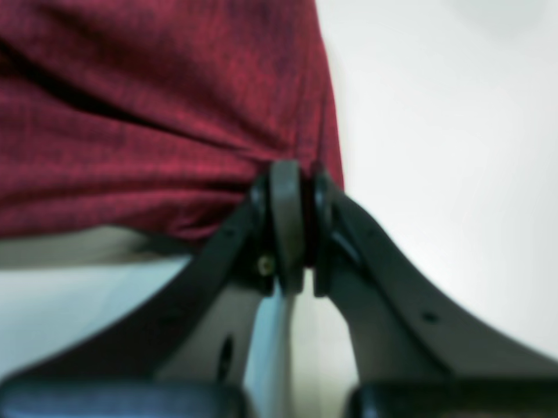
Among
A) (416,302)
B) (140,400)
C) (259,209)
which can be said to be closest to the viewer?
(140,400)

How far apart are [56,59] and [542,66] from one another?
0.780ft

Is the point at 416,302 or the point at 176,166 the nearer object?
the point at 416,302

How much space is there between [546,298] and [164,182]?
196mm

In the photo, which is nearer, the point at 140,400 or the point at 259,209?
the point at 140,400

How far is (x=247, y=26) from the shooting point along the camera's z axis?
5.19 inches

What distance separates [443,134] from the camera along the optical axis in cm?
16.0

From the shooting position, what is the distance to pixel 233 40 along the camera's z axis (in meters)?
0.130

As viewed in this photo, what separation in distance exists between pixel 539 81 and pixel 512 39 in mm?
28

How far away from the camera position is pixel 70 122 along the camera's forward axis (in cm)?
12.4

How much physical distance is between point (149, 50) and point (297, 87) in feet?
0.189

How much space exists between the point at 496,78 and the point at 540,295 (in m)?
0.119

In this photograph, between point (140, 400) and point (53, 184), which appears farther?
point (53, 184)

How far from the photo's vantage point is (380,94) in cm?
16.1

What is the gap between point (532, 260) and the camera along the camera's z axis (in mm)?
157

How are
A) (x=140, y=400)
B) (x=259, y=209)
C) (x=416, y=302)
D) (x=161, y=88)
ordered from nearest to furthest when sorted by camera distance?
(x=140, y=400), (x=416, y=302), (x=259, y=209), (x=161, y=88)

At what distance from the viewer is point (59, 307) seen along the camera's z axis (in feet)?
0.474

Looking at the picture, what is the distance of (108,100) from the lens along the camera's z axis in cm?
12.8

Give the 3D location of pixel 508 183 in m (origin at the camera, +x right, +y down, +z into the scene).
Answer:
(0.122, -0.014, 0.159)

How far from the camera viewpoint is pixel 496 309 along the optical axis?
15.4cm

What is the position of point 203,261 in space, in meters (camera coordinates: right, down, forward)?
(-0.017, 0.012, 0.076)

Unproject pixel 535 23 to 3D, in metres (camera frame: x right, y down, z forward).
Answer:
(0.148, -0.108, 0.172)
